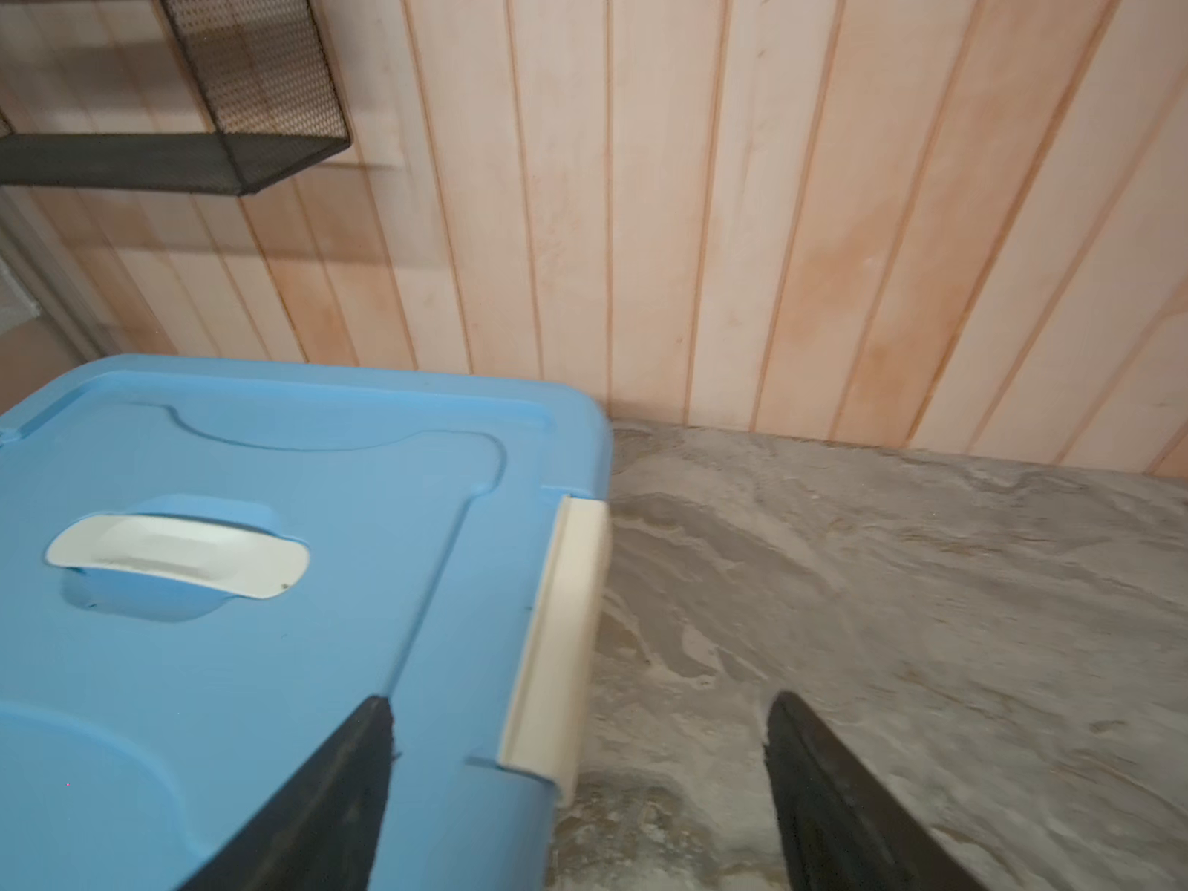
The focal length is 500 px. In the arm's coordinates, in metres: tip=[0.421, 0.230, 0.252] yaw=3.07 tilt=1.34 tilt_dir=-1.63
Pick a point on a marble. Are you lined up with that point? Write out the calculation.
Marble: pixel (1051, 638)
Going straight down, the gripper lands at: (590, 816)
Error right in the image ≈ 0.300 m
Error up in the image ≈ 0.128 m
Image right, in the arm's axes = (cos(yaw), sin(yaw)) = (cos(3.07), sin(3.07)) = (-0.997, 0.072)
Image up, in the arm's axes = (-sin(yaw), cos(yaw)) = (-0.072, -0.997)
Move = error right × image right + error up × image up = 0.300 × (-0.997, 0.072) + 0.128 × (-0.072, -0.997) = (-0.308, -0.106) m
New position = tip + move = (0.421, 0.230) + (-0.308, -0.106) = (0.113, 0.124) m
Distance to move = √((-0.308)² + (-0.106)²) = 0.326 m
Lined up (within 0.02 m)? 0.326 ≥ 0.02, so no
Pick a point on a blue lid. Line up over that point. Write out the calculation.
Blue lid: pixel (105, 725)
Going straight down, the gripper lands at: (590, 816)
Error right in the image ≈ -0.151 m
Error up in the image ≈ 0.027 m
Image right, in the arm's axes = (cos(yaw), sin(yaw)) = (cos(3.07), sin(3.07)) = (-0.997, 0.072)
Image up, in the arm's axes = (-sin(yaw), cos(yaw)) = (-0.072, -0.997)
Move = error right × image right + error up × image up = -0.151 × (-0.997, 0.072) + 0.027 × (-0.072, -0.997) = (0.149, -0.038) m
New position = tip + move = (0.421, 0.230) + (0.149, -0.038) = (0.570, 0.192) m
Distance to move = √(0.149² + (-0.038)²) = 0.154 m
Already lined up (within 0.02 m)? 0.154 ≥ 0.02, so no
